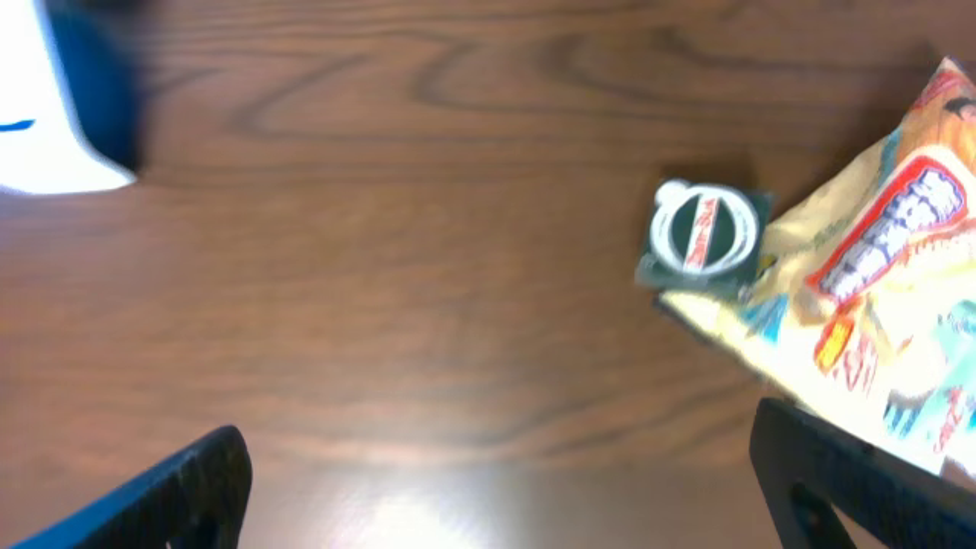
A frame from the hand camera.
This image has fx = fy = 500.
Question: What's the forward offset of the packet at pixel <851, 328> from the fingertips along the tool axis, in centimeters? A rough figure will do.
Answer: 15

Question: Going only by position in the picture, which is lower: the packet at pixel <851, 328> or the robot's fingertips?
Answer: The robot's fingertips

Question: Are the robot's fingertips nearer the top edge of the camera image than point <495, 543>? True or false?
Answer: True

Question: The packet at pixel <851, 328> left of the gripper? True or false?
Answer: False

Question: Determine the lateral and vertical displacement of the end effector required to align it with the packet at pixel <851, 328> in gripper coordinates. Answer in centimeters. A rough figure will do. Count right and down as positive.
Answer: [19, 6]

